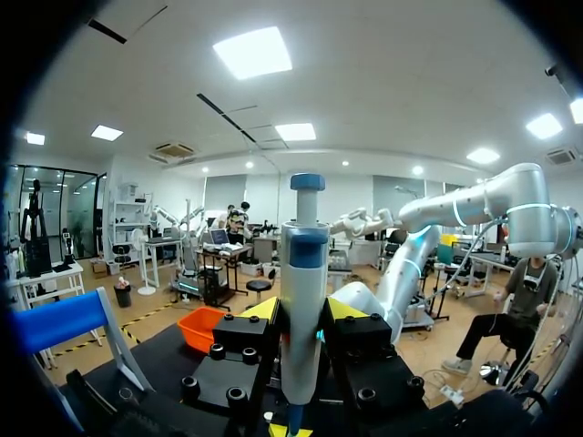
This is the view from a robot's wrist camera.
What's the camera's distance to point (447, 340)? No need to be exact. Roughly 1.3 m.
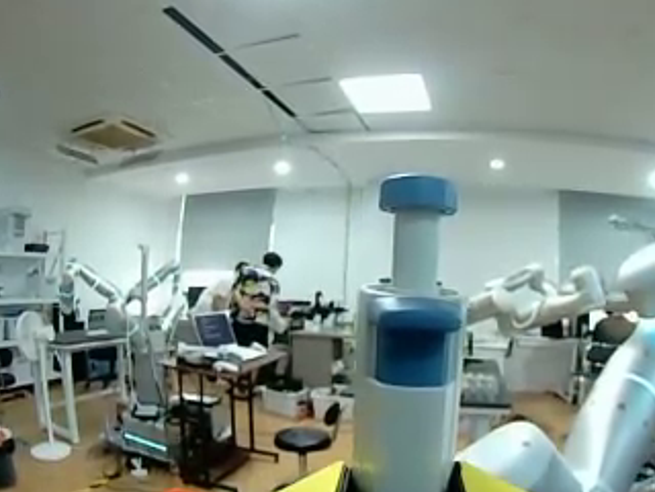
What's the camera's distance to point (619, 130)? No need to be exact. Roughly 3.0 m.
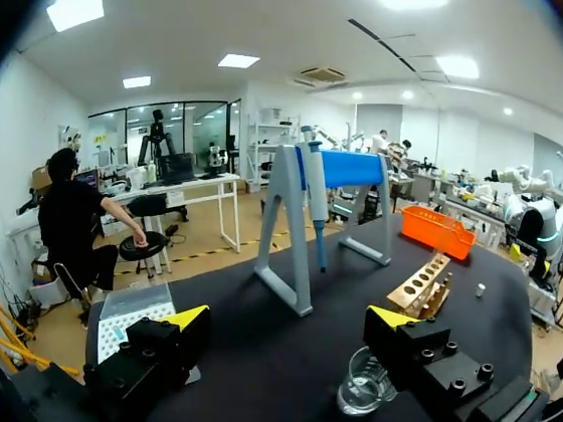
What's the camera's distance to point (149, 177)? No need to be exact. Roughly 1.5 m.
